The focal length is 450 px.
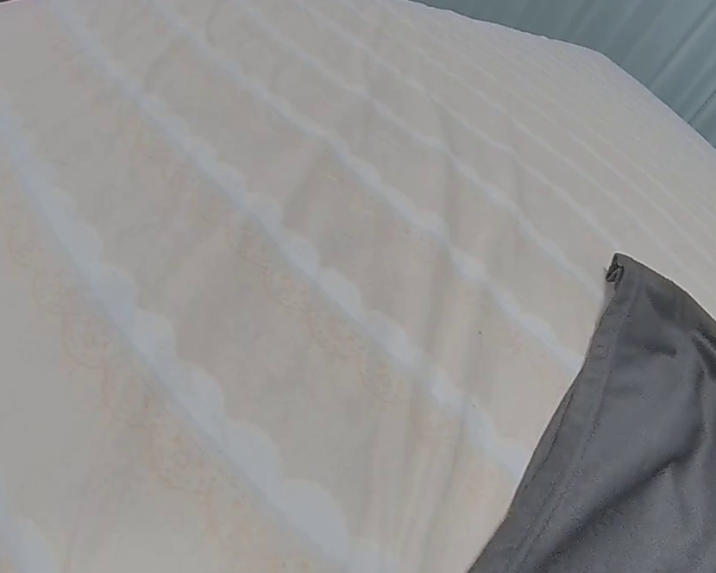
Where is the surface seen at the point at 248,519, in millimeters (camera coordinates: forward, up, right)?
(133, -70, -38)

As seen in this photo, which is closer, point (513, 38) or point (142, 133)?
point (142, 133)

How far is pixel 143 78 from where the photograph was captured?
281mm

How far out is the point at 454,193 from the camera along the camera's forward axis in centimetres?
28.4

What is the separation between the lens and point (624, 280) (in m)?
0.249

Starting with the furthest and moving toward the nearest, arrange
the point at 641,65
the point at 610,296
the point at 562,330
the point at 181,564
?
1. the point at 641,65
2. the point at 610,296
3. the point at 562,330
4. the point at 181,564

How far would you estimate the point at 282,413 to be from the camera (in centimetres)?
15.9

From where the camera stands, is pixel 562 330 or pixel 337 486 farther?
pixel 562 330

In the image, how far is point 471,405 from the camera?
6.93 inches

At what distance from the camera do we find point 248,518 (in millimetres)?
133

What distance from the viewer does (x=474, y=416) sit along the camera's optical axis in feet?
0.567

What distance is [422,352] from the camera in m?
0.189

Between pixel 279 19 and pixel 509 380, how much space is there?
0.394 m

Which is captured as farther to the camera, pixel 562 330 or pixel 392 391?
pixel 562 330

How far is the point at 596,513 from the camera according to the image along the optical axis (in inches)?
5.68

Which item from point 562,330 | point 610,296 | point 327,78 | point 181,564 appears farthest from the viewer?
point 327,78

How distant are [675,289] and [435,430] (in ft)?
0.693

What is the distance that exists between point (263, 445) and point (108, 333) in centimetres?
7.2

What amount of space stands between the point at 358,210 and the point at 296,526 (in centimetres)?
16.1

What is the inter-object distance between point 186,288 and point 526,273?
0.178m

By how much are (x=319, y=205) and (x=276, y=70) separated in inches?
6.24

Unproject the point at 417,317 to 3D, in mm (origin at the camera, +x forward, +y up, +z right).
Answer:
(203, -13, 27)

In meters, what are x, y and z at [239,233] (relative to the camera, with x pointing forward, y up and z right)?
(0.212, 0.024, -0.054)
